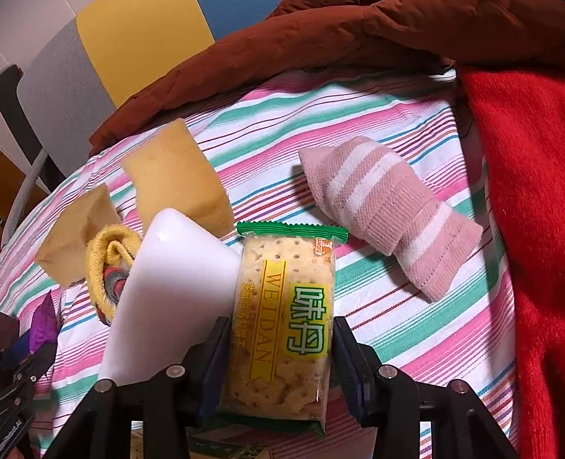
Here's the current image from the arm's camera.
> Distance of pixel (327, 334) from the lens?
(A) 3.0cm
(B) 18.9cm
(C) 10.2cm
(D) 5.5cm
(C) 10.2cm
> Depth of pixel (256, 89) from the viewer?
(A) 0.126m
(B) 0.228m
(B) 0.228m
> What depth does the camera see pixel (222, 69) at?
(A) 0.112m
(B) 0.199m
(B) 0.199m
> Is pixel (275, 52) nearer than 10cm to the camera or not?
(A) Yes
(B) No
(B) No
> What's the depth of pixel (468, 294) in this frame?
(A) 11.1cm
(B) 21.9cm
(A) 11.1cm
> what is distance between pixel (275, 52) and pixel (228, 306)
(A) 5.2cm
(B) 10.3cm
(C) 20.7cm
(C) 20.7cm
